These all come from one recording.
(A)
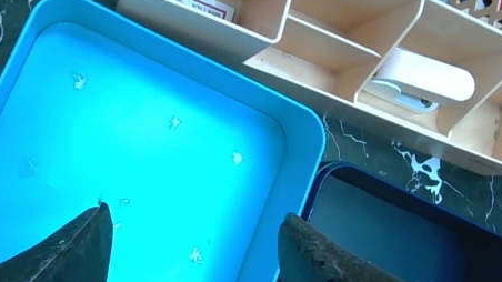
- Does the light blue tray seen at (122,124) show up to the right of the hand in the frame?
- no
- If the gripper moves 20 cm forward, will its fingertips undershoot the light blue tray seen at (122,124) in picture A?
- no
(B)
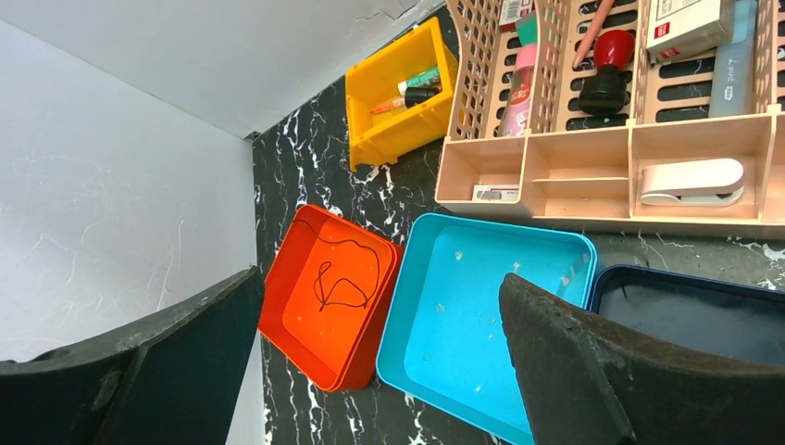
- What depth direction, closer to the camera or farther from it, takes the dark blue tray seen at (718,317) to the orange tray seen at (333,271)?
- farther
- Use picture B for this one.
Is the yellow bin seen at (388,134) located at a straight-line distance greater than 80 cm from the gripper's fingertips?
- no
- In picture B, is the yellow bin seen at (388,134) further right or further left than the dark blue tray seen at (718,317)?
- left
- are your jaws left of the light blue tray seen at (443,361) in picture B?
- yes
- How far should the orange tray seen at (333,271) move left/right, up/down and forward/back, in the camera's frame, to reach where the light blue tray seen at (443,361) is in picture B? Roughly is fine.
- 13 cm to the right, 8 cm down and 12 cm back
